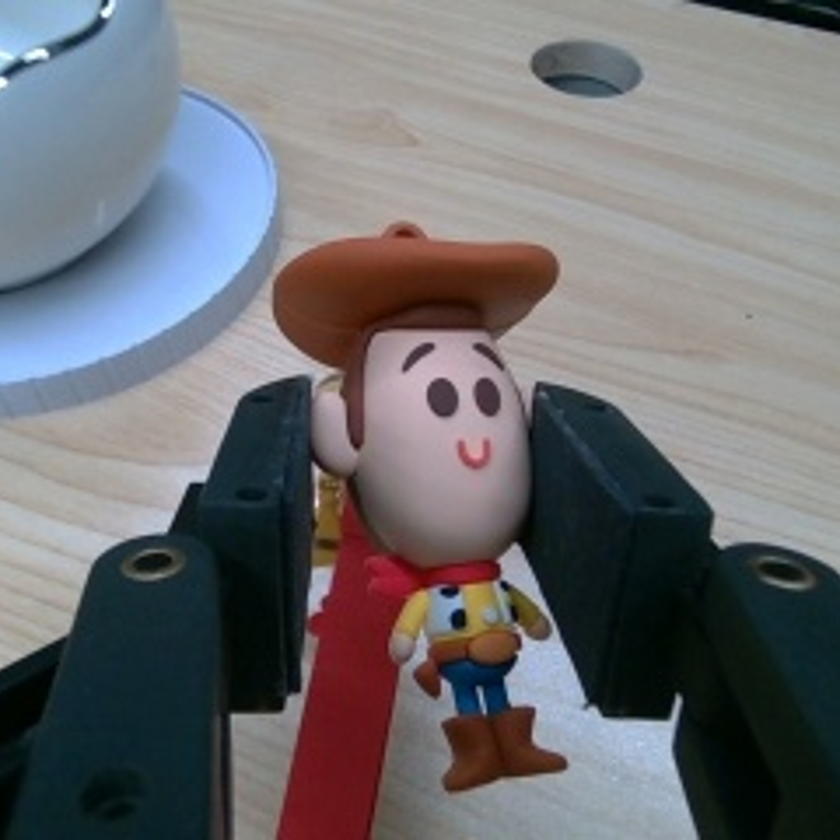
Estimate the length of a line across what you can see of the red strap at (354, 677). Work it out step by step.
Actual size ~ 1.8 cm
Edge pixels: (314, 671), (397, 685)
Size in pixels = sqrt((397 - 314)**2 + (685 - 671)**2) = 84 px
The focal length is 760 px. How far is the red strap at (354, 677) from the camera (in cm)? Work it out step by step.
Depth = focal length * actual size / size in pixels = 760 * 1.8 / 84 = 16.3 cm
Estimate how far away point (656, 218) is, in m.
0.278
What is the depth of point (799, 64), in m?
0.343
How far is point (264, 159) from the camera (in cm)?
27.8
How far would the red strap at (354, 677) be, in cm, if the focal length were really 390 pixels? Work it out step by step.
Depth = focal length * actual size / size in pixels = 390 * 1.8 / 84 = 8.4 cm
